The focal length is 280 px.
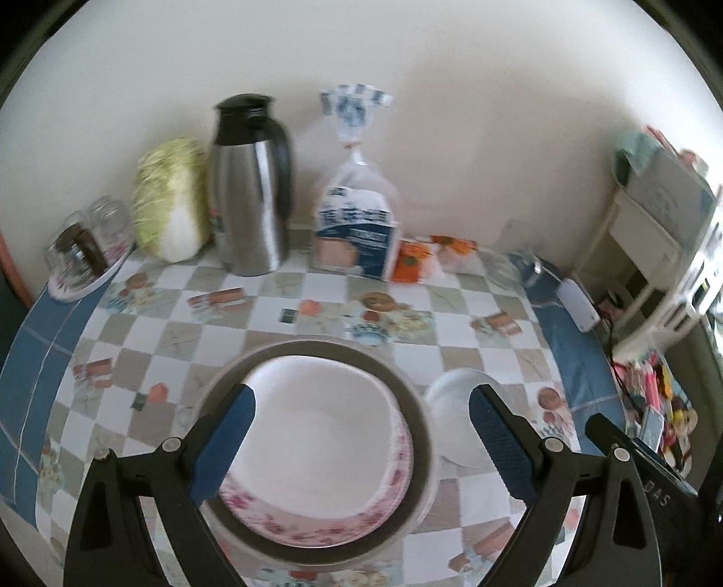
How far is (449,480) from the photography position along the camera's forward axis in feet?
0.85

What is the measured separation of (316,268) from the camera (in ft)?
1.49

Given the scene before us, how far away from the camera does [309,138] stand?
1.345ft

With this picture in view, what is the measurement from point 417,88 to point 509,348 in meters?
0.45

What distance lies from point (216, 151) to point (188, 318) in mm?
241

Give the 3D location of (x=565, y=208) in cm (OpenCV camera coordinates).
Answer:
(47.4, -23.5, 47.9)

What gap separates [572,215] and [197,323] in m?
0.79

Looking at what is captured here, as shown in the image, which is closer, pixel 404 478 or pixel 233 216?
pixel 404 478

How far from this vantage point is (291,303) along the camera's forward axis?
1.303 ft

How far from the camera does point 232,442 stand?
0.277 ft

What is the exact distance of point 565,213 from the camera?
0.49 meters

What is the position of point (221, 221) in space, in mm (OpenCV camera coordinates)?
(-203, -129, 355)

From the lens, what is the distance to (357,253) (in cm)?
41.2

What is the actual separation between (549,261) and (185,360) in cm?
80.0

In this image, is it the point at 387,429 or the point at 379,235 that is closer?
the point at 387,429

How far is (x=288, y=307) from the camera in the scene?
1.287 ft

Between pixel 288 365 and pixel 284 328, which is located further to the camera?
pixel 284 328

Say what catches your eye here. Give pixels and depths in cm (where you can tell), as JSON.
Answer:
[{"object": "steel thermos", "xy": [249, 190], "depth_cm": 33.2}, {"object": "pink floral plate", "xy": [317, 528], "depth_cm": 18.2}, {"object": "dark-rimmed plate", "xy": [413, 421], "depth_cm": 24.7}, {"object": "bread bag", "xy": [357, 226], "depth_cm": 37.4}, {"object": "tray", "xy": [69, 291]}, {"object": "separate white bowl", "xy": [452, 406], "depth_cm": 30.8}]
